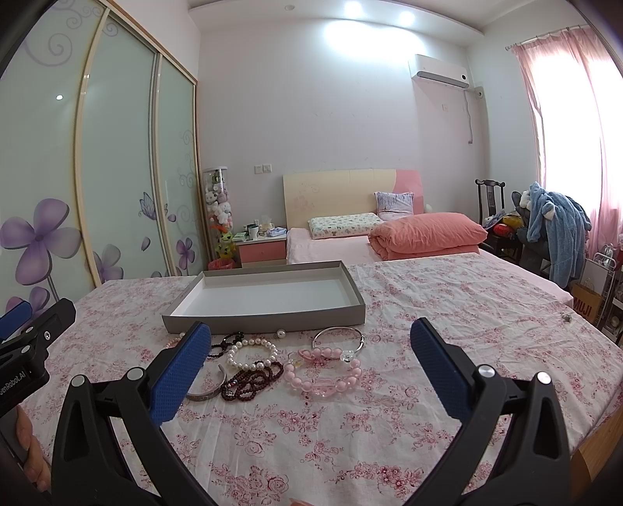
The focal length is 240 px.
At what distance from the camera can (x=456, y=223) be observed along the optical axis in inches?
51.21

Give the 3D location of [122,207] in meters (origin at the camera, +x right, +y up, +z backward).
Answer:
(-1.129, 0.269, -1.089)

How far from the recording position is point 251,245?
2166 millimetres

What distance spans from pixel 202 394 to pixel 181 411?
3.6 cm

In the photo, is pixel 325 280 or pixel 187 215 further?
pixel 187 215

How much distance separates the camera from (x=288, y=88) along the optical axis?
210.2 centimetres

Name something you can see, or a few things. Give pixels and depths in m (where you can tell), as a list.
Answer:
- pink chunky bracelet (323, 374)
- grey shallow tray (265, 321): 0.336 m
- thin silver bangle (338, 337)
- floral cloth (448, 311): 0.346 m
- white pearl bracelet (252, 352)
- loose pearl (280, 333): 0.334 m

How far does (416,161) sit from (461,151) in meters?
0.731

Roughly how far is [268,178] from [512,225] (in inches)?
98.17

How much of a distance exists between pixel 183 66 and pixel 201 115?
64.3 cm

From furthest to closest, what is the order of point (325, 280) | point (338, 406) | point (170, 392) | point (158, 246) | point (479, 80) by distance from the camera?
1. point (479, 80)
2. point (158, 246)
3. point (325, 280)
4. point (338, 406)
5. point (170, 392)

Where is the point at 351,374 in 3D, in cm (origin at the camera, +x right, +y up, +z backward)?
(4.7, -14.2, -25.2)

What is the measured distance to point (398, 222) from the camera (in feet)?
4.755

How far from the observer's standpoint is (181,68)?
1.531 metres

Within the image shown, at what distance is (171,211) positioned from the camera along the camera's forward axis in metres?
1.686

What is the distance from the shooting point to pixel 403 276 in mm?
506

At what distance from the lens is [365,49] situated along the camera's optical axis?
78.21 inches

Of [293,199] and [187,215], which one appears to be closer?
[187,215]
